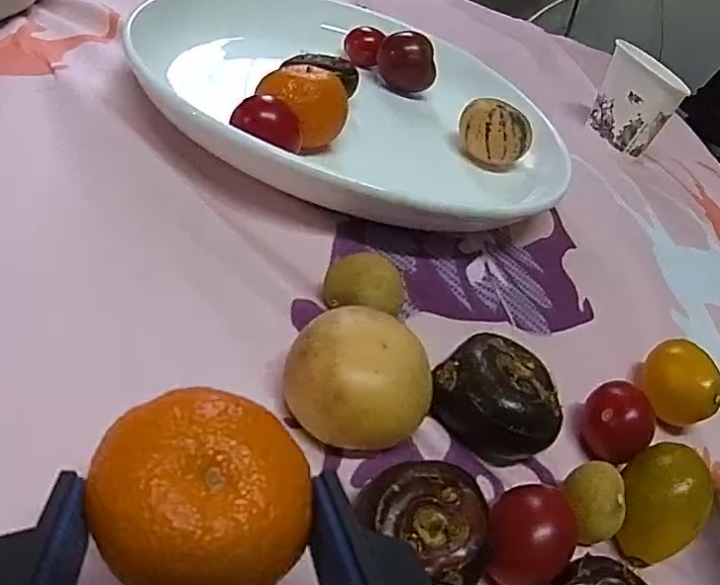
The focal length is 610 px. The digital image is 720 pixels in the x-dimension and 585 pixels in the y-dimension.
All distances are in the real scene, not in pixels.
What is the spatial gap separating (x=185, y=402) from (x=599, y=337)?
224mm

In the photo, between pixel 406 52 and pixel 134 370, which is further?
pixel 406 52

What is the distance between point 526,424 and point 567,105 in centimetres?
39.9

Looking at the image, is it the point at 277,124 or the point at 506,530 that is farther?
the point at 277,124

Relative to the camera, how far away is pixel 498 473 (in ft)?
0.645

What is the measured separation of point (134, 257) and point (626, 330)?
0.774ft

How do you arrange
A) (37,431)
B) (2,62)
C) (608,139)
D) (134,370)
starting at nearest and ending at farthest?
1. (37,431)
2. (134,370)
3. (2,62)
4. (608,139)

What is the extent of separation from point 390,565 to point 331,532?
0.55 inches

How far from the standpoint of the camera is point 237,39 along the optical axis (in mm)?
358

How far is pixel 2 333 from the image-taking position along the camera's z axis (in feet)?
0.532

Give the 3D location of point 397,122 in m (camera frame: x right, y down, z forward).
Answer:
(0.025, -0.099, 0.350)

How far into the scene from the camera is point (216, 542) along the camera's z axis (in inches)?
3.72

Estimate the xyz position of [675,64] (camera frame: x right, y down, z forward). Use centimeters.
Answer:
(79.0, -53.3, 125.2)

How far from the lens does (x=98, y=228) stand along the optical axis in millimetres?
208

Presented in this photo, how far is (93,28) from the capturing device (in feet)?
1.088

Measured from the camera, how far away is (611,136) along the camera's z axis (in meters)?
0.456

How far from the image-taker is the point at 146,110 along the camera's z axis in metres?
0.273

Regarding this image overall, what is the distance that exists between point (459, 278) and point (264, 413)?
163 millimetres

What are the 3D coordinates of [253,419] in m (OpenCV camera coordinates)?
(-0.020, 0.024, 0.112)

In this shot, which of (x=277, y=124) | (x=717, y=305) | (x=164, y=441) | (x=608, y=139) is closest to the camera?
(x=164, y=441)

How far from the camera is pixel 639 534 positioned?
184mm

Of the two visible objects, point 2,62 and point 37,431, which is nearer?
point 37,431

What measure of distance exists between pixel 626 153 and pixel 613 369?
0.264 m
